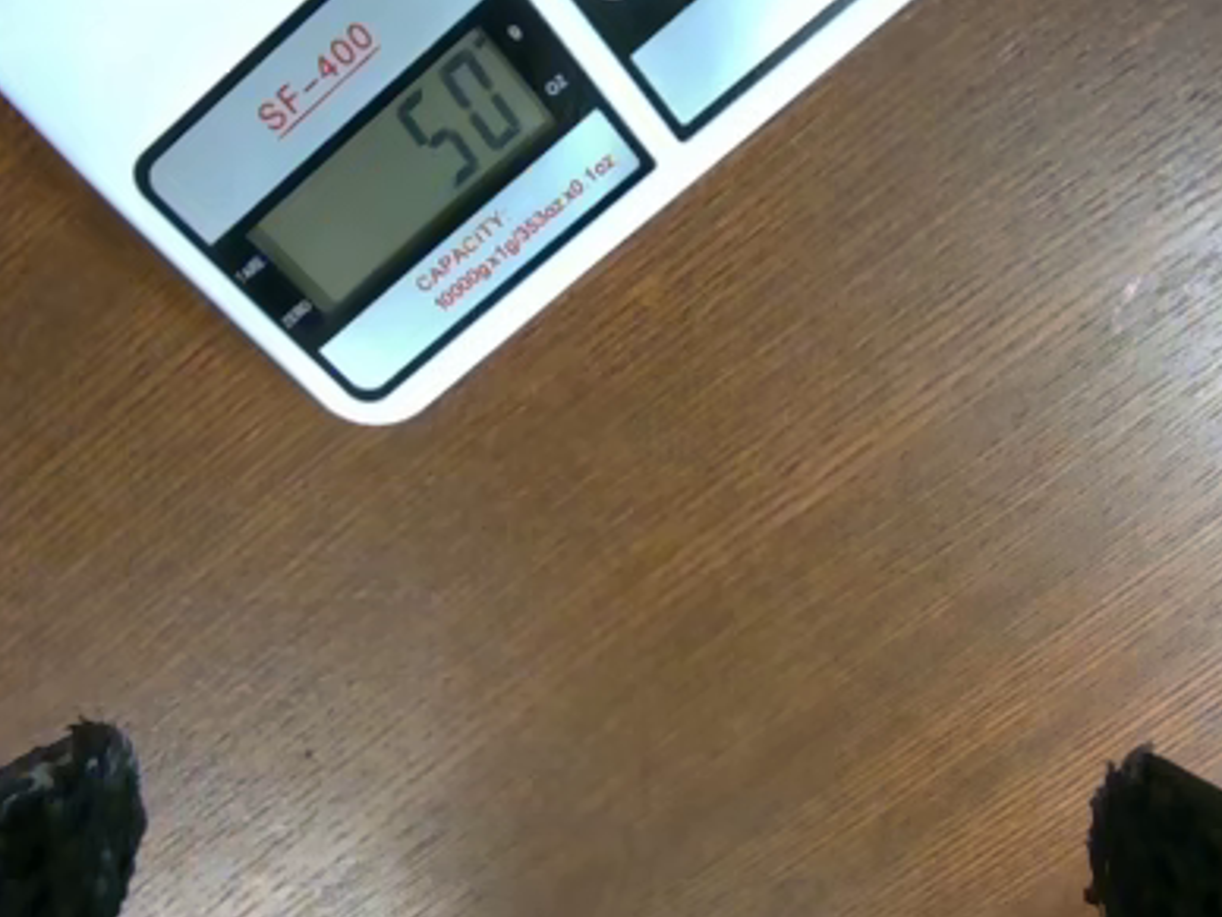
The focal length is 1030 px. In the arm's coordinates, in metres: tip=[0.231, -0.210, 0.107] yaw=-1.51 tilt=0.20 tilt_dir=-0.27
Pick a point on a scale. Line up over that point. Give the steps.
Scale: pixel (385, 77)
Where the gripper would land: (593, 450)
Gap right in the picture ≈ -0.035 m
Gap up in the picture ≈ 0.070 m
Picture right, in the arm's axes = (cos(yaw), sin(yaw)) = (cos(-1.51), sin(-1.51)) = (0.061, -0.998)
Picture up, in the arm's axes = (-sin(yaw), cos(yaw)) = (0.998, 0.061)
Move = gap right · picture right + gap up · picture up = -0.035 · (0.061, -0.998) + 0.070 · (0.998, 0.061) = (0.068, 0.039) m
Goal = tip + move = (0.231, -0.210) + (0.068, 0.039) = (0.299, -0.171) m
Length of the move = √(0.068² + 0.039²) = 0.078 m
Lined up to begin with (within 0.02 m)? 0.078 ≥ 0.02, so no
